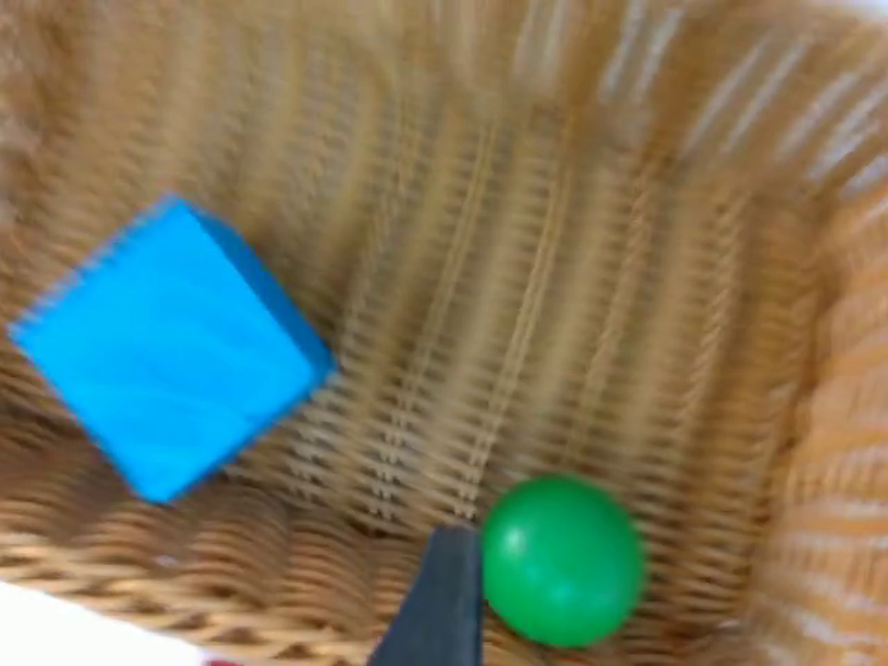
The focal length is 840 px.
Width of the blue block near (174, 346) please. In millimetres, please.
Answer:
about 57 millimetres
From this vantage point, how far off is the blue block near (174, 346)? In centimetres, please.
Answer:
about 19.6 centimetres
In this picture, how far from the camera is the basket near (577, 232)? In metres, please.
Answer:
about 0.254 metres
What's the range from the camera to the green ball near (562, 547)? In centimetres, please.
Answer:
about 22.4 centimetres
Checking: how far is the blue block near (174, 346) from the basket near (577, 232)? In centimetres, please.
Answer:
about 12.3 centimetres
